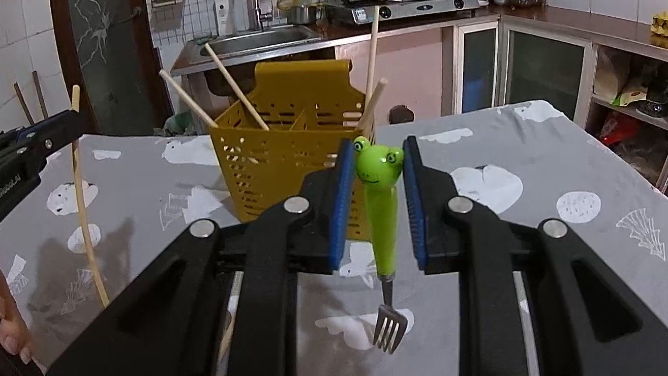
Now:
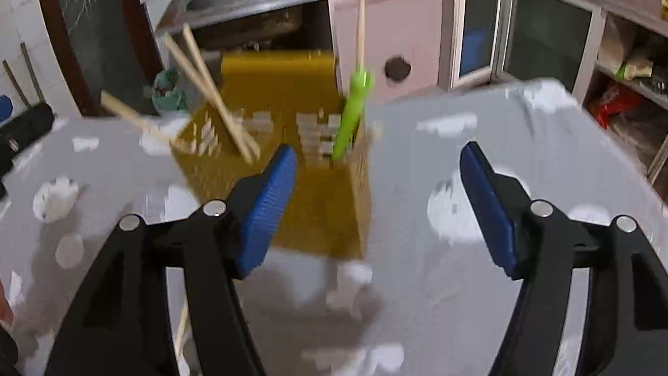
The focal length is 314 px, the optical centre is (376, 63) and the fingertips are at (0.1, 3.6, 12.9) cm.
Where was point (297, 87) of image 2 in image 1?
[320, 84]
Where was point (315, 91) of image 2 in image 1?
[336, 88]
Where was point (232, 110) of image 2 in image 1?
[260, 111]
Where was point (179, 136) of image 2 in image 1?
[216, 122]
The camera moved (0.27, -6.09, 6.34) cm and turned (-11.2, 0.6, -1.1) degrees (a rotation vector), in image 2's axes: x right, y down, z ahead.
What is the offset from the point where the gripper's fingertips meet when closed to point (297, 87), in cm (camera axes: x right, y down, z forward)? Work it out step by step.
Same point in image 1: (320, 84)
Lens distortion: small
Corrected for the turn = (320, 84) rotated by (11.2, -0.6, 1.1) degrees = (316, 21)
Parallax in y = 21 - 87 = -66 px
Pixels from centre = 21 - 63 = -42 px
Depth = (focal length * move down - pixels from centre * move ahead) / parallax = (314 * (-6.09) - (-42) * 6.34) / (-66) = (-1912.26 - (-266.28)) / (-66) = -1645.98 / (-66) = 24.9 cm
Right of the camera: about -6.4 cm
Down from the camera: about 1.9 cm
Offset = (right, down, depth) - fingertips = (-6.4, 1.9, 24.9) - (0.1, 3.6, 12.9) = (-6.5, -1.7, 12.0) cm
Between the fingers? no
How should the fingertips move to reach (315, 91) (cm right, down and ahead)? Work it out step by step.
Same point in image 1: (336, 88)
Lens distortion: small
Corrected for the turn = (336, 88) rotated by (11.2, -0.6, 1.1) degrees = (333, 26)
Parallax in y = 26 - 91 = -65 px
Pixels from centre = 26 - 63 = -37 px
Depth = (focal length * move down - pixels from centre * move ahead) / parallax = (314 * (-6.09) - (-37) * 6.34) / (-65) = (-1912.26 - (-234.58)) / (-65) = -1677.68 / (-65) = 25.8 cm
Right of the camera = (x - centre x) * depth / focal length = (315 - 376) * 25.8 / 314 = -5.0 cm
Down from the camera = (y - centre y) * depth / focal length = (91 - 63) * 25.8 / 314 = 2.3 cm
Offset = (right, down, depth) - fingertips = (-5.0, 2.3, 25.8) - (0.1, 3.6, 12.9) = (-5.1, -1.3, 12.9) cm
Between the fingers? no
